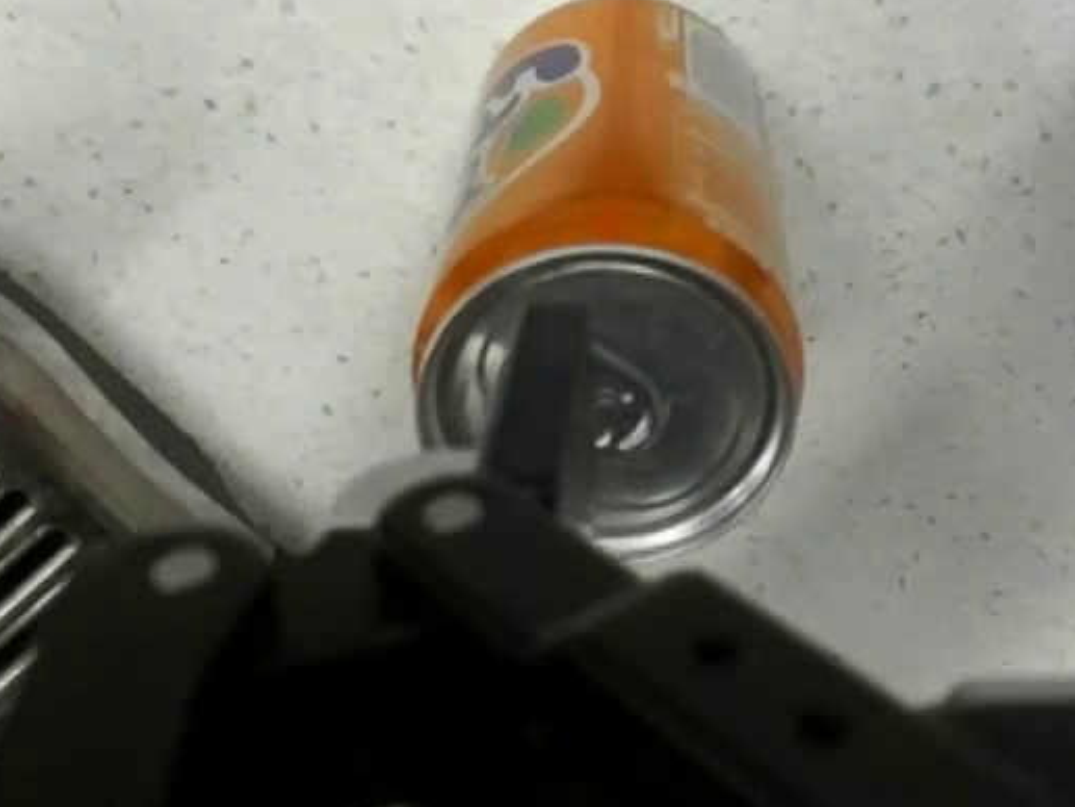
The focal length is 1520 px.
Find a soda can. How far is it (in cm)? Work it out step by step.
Location: (614, 213)
Opposite edges: (449, 225), (796, 320)
Span in pixels = √((796 - 449)² + (320 - 225)²) = 360 px
Physical span ≈ 5.0 cm
Depth = focal length · physical span / span in pixels = 1520 · 5.0 / 360 = 21.1 cm
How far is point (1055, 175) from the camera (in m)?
0.312
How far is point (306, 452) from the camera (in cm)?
33.6
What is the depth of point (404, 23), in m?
0.295
